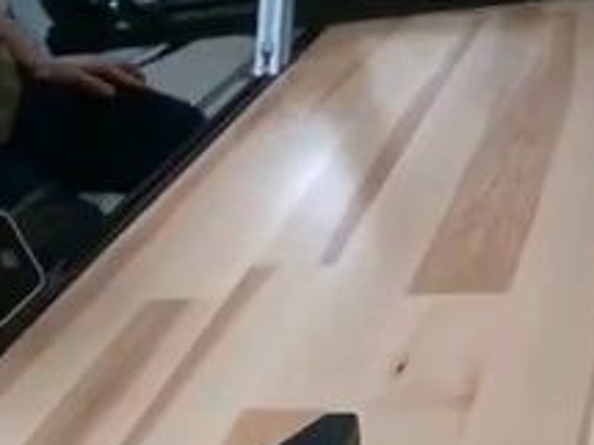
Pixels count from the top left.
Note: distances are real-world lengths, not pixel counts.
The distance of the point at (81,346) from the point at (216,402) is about 3.8 inches.
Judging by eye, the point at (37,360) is 16.8 inches from the camera.
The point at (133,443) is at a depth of 13.9 inches.
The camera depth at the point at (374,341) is 14.4 inches.
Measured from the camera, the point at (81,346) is 16.9 inches away.
